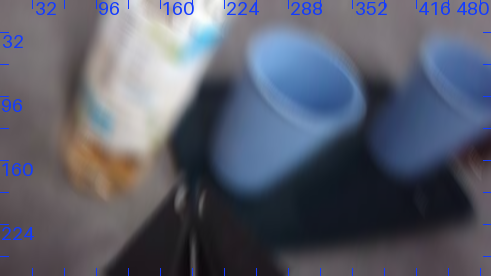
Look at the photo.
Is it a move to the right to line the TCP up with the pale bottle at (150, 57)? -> no
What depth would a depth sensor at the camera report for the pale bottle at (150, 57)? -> roughly 27.8 cm
